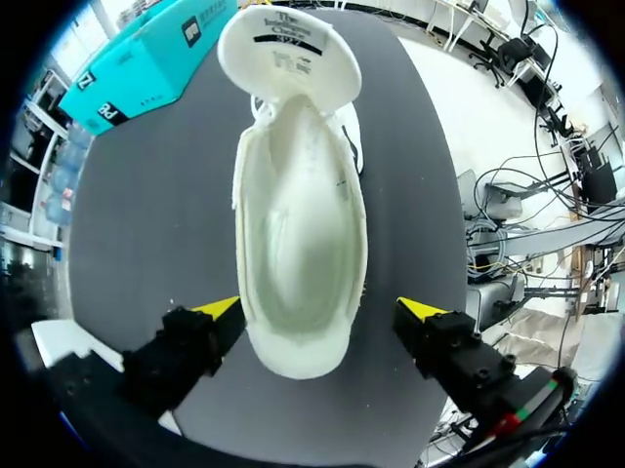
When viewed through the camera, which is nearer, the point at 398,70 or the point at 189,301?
the point at 189,301

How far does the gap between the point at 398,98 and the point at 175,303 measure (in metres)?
0.397

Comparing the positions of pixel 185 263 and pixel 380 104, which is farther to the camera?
pixel 380 104

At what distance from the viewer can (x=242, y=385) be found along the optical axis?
0.168m

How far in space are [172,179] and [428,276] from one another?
12.64 inches

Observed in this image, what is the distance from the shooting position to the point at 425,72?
1271 millimetres

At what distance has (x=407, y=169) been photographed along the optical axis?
0.218 metres

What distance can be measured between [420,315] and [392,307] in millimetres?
123

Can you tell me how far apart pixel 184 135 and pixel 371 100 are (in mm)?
260

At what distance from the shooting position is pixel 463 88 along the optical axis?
1284 millimetres

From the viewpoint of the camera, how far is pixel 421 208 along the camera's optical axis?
0.692 ft

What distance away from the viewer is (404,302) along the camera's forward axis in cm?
9.5

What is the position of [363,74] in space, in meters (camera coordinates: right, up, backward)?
(0.072, 0.240, -0.246)

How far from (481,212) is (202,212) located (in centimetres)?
96.5

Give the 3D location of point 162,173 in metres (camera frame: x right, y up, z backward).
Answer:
(-0.201, 0.073, -0.204)

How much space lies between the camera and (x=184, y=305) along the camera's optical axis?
0.180 m

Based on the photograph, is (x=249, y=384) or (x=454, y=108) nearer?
(x=249, y=384)

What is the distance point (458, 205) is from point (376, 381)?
9.25 inches

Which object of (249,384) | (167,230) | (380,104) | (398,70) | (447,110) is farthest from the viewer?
(447,110)

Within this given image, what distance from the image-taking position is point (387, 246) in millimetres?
201

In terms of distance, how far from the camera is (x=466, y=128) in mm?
1168

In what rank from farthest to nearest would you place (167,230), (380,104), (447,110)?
(447,110) > (380,104) > (167,230)

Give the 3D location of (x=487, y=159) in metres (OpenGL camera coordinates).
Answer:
(1.339, 0.551, -1.129)
